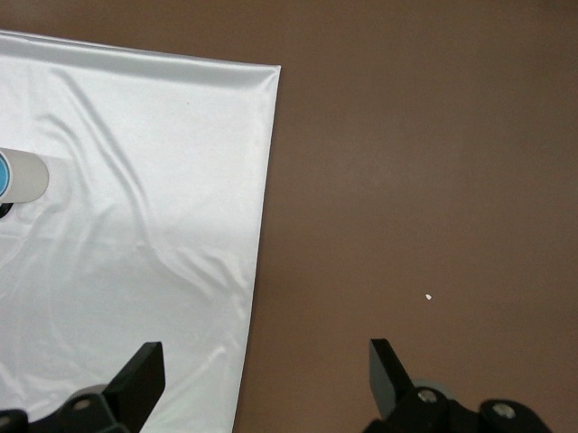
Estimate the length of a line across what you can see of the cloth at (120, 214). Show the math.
Actual span ≈ 59.2 cm
Edges: (100, 383), (140, 51)
Span in the image = √((140 − 100)² + (383 − 51)²) = 334 px
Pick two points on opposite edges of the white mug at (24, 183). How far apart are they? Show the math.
Actual span ≈ 8.4 cm
Edges: (24, 152), (24, 202)
Span in the image = 202 − 152 = 50 px
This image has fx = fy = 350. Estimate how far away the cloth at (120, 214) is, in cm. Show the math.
Depth = focal length × actual span ÷ span in the image = 350 × 59.2 ÷ 334 = 62.0 cm
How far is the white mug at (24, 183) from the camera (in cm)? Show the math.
Depth = focal length × actual span ÷ span in the image = 350 × 8.4 ÷ 50 = 58.8 cm
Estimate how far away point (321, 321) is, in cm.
61.0
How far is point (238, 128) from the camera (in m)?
0.588
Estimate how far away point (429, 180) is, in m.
0.586
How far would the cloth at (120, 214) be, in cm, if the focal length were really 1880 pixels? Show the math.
Depth = focal length × actual span ÷ span in the image = 1880 × 59.2 ÷ 334 = 333.2 cm
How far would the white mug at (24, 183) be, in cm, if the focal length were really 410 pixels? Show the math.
Depth = focal length × actual span ÷ span in the image = 410 × 8.4 ÷ 50 = 68.9 cm
